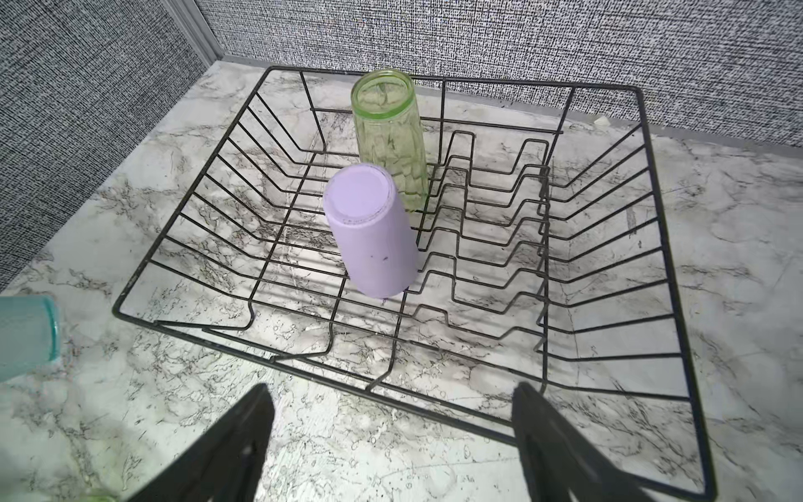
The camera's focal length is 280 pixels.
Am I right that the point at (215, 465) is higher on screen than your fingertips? no
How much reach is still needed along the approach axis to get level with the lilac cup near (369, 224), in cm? 13.4 cm
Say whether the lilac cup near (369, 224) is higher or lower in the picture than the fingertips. higher
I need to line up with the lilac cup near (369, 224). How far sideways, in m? left: 0.013 m
